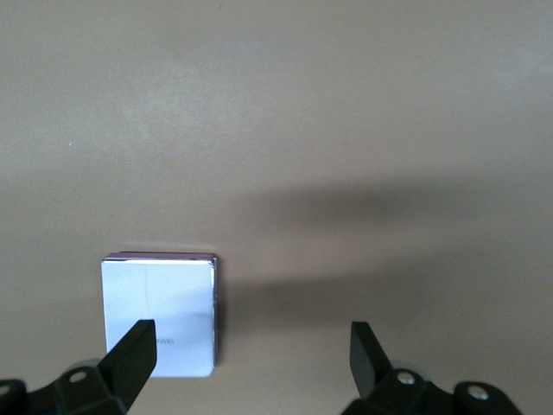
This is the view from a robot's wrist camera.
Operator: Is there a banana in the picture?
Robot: No, there isn't.
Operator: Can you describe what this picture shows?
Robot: A shiny, pale, squarish object with a dark reddish edge rests on a plain greyish-beige surface, with two black gripper fingers at the bottom and soft shadows to the right.
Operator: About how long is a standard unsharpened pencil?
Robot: A standard new pencil is about 19 centimetres long.
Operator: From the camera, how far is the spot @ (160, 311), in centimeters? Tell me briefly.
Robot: Roughly 22.6 centimeters from the viewpoint.
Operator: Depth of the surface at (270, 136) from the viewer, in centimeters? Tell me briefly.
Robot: The camera is 22.2 centimeters from the surface at (270, 136).
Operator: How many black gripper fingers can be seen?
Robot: Two.
